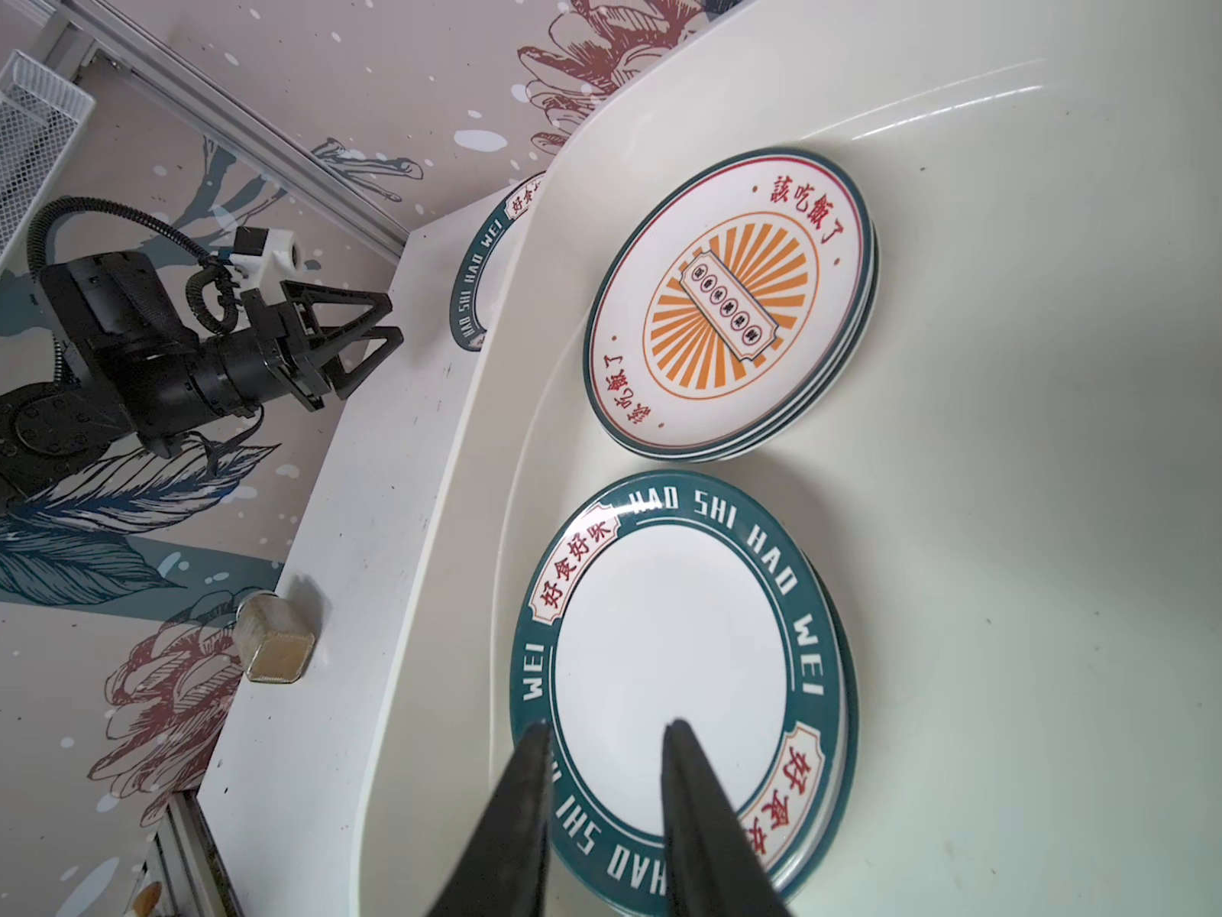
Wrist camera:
With the small beige block at column 276, row 648 in the right hand and the cream sunburst plate at column 732, row 306 in the left, each pinched across its width, which hand has the smaller gap between its fingers, right arm or left arm?
Answer:
right arm
Would cropping away the left half of this picture keep the small beige block at column 276, row 648 in view?
Answer:
no
If a slot were just wide enough for the cream sunburst plate at column 732, row 306 to pass through, could the small beige block at column 276, row 648 pass through it too?
Answer:
yes
